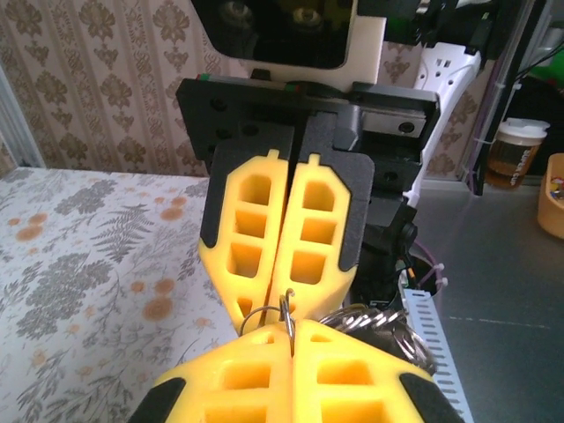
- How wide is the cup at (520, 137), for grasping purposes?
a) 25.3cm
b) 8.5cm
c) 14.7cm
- b
